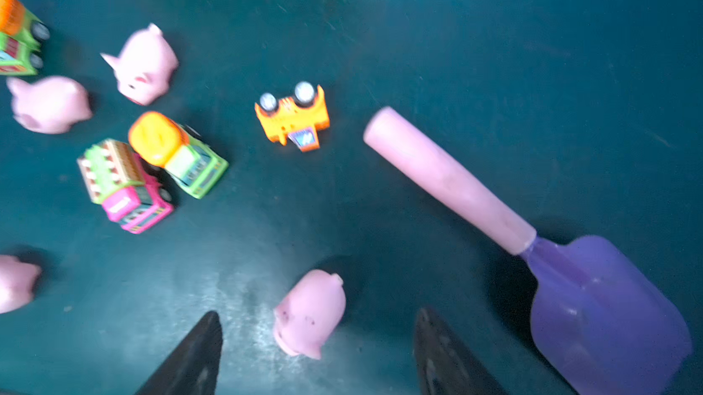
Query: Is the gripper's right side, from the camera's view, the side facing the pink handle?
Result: yes
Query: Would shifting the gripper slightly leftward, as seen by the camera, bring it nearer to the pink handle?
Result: no
